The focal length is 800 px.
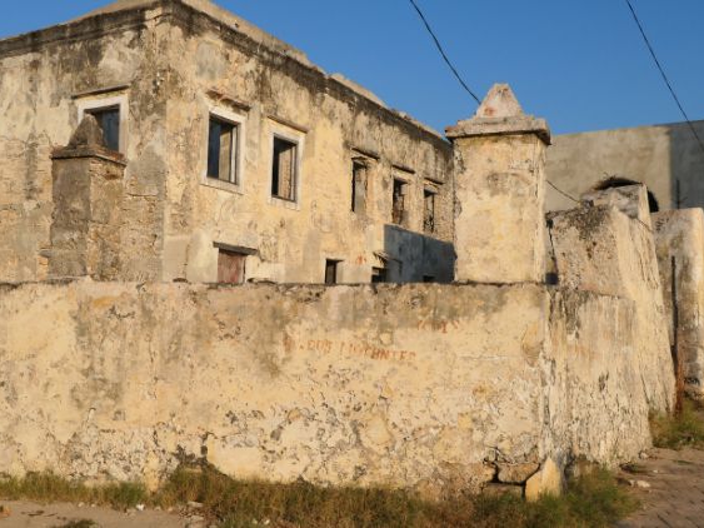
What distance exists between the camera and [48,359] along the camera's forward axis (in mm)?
6429

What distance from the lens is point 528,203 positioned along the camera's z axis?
19.7ft

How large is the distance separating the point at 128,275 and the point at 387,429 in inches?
267

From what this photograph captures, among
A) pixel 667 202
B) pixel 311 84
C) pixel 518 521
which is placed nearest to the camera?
pixel 518 521

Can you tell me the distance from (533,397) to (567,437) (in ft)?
2.75

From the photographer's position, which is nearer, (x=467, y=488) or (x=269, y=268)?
(x=467, y=488)

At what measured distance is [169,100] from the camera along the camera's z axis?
1180cm

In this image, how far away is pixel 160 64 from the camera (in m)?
11.9

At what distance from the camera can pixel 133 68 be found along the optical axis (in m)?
12.1

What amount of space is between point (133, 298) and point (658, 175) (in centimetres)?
1659

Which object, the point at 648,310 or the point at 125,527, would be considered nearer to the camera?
the point at 125,527

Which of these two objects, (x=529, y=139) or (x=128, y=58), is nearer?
(x=529, y=139)

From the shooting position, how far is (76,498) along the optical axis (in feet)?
19.9

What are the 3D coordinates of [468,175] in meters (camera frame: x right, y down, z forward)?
(0.89, -0.67, 6.16)

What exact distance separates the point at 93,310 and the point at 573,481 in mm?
3944

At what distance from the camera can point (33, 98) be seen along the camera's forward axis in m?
13.3

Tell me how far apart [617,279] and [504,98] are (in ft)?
9.51

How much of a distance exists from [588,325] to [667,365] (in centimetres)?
443

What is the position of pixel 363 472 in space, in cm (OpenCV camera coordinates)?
(8, 146, 562)

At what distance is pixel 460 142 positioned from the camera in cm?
620

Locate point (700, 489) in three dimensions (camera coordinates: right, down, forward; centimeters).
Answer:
(285, 185, 670)

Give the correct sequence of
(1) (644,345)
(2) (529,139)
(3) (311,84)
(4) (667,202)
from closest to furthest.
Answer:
(2) (529,139), (1) (644,345), (3) (311,84), (4) (667,202)

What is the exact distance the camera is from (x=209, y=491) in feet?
18.9
